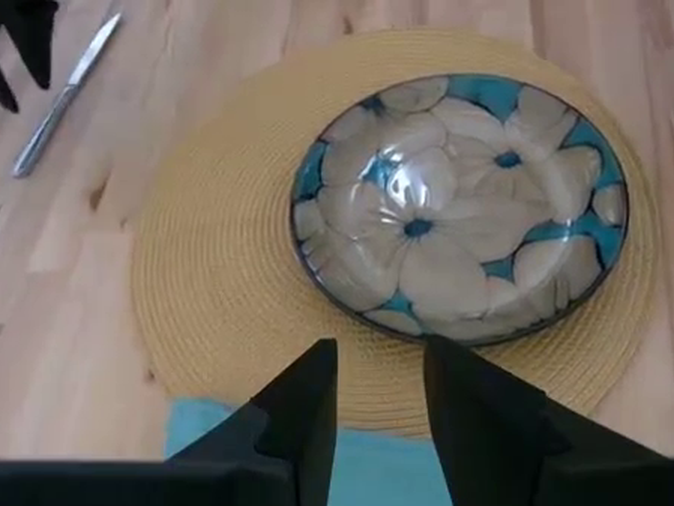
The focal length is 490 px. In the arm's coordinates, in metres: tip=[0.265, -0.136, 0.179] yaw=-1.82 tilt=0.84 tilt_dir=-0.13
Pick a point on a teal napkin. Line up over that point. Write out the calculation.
Teal napkin: at (389, 503)
Going straight down, the gripper lands at: (399, 459)
Offset right in the picture ≈ -0.006 m
Offset up in the picture ≈ -0.021 m
Picture right, in the arm's axes = (cos(yaw), sin(yaw)) = (cos(-1.82), sin(-1.82)) = (-0.247, -0.969)
Picture up, in the arm's axes = (-sin(yaw), cos(yaw)) = (0.969, -0.247)
Move = offset right * picture right + offset up * picture up = -0.006 * (-0.247, -0.969) + (-0.021) * (0.969, -0.247) = (-0.019, 0.011) m
New position = tip + move = (0.265, -0.136) + (-0.019, 0.011) = (0.246, -0.125) m
Distance to move = sqrt((-0.019)^2 + 0.011^2) = 0.022 m
Lined up to begin with (within 0.02 m)? 0.022 >= 0.02, so no
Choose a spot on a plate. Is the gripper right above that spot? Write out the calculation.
Plate: at (460, 212)
Going straight down, the gripper lands at: (399, 459)
Offset right in the picture ≈ 0.050 m
Offset up in the picture ≈ 0.158 m
Picture right, in the arm's axes = (cos(yaw), sin(yaw)) = (cos(-1.82), sin(-1.82)) = (-0.247, -0.969)
Picture up, in the arm's axes = (-sin(yaw), cos(yaw)) = (0.969, -0.247)
Move = offset right * picture right + offset up * picture up = 0.050 * (-0.247, -0.969) + 0.158 * (0.969, -0.247) = (0.141, -0.087) m
New position = tip + move = (0.265, -0.136) + (0.141, -0.087) = (0.406, -0.223) m
Distance to move = sqrt(0.141^2 + (-0.087)^2) = 0.166 m
Lined up (within 0.02 m)? 0.166 >= 0.02, so no
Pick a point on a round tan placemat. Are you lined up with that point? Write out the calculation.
Round tan placemat: at (233, 310)
Going straight down, the gripper lands at: (399, 459)
Offset right in the picture ≈ -0.109 m
Offset up in the picture ≈ 0.102 m
Picture right, in the arm's axes = (cos(yaw), sin(yaw)) = (cos(-1.82), sin(-1.82)) = (-0.247, -0.969)
Picture up, in the arm's axes = (-sin(yaw), cos(yaw)) = (0.969, -0.247)
Move = offset right * picture right + offset up * picture up = -0.109 * (-0.247, -0.969) + 0.102 * (0.969, -0.247) = (0.126, 0.080) m
New position = tip + move = (0.265, -0.136) + (0.126, 0.080) = (0.391, -0.056) m
Distance to move = sqrt(0.126^2 + 0.080^2) = 0.149 m
Lined up (within 0.02 m)? 0.149 >= 0.02, so no
